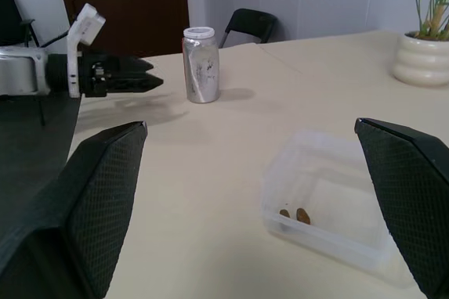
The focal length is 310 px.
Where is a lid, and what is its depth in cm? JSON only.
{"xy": [194, 33], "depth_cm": 46.2}
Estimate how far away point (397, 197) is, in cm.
7.9
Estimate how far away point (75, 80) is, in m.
0.386
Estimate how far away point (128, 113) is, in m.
0.471
